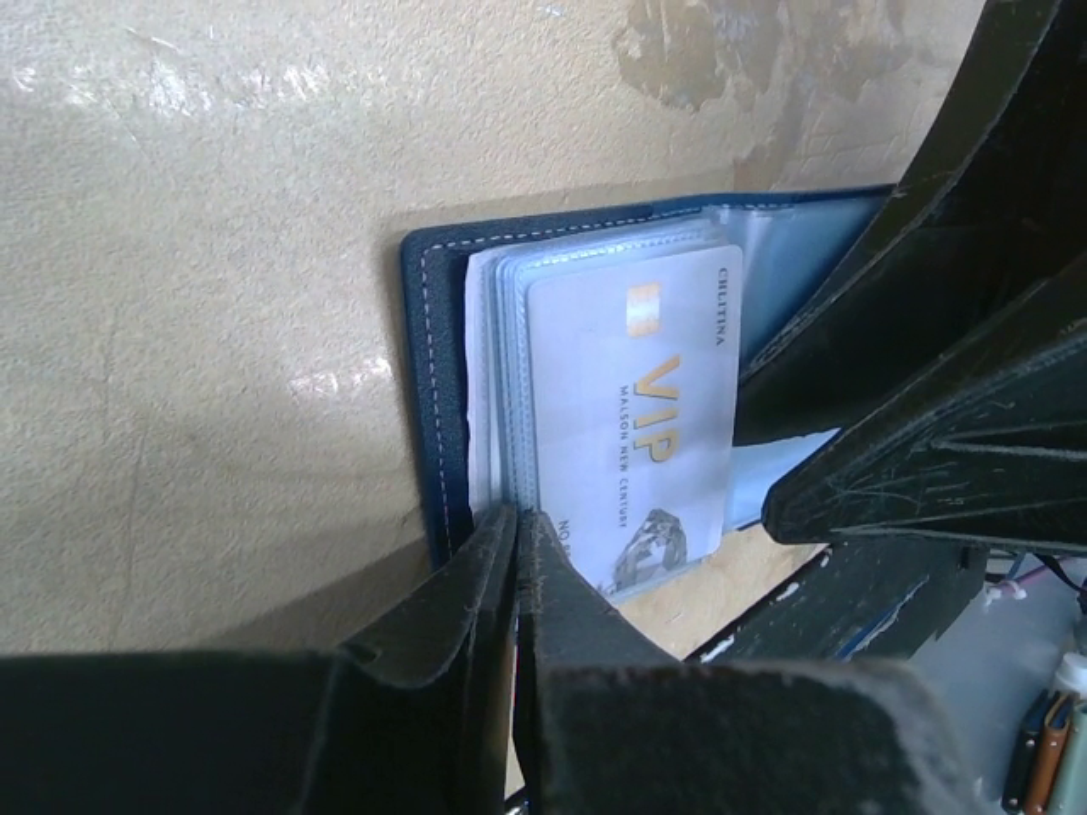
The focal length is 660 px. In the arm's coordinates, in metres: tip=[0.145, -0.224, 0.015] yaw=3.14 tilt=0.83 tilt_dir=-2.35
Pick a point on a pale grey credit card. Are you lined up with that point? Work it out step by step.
Pale grey credit card: at (636, 340)
Where the gripper would land if lowered straight down: (502, 512)
Error right in the picture ~ 0.023 m
Error up in the picture ~ 0.041 m
Picture right, in the arm's axes = (cos(yaw), sin(yaw)) = (cos(3.14), sin(3.14)) = (-1.000, 0.002)
Picture up, in the arm's axes = (-sin(yaw), cos(yaw)) = (-0.002, -1.000)
Move = error right * picture right + error up * picture up = 0.023 * (-1.000, 0.002) + 0.041 * (-0.002, -1.000) = (-0.023, -0.041) m
Target = tip + move = (0.145, -0.224) + (-0.023, -0.041) = (0.122, -0.265) m
Length of the move = sqrt((-0.023)**2 + (-0.041)**2) = 0.047 m
Lined up (within 0.02 m)? 0.047 >= 0.02, so no
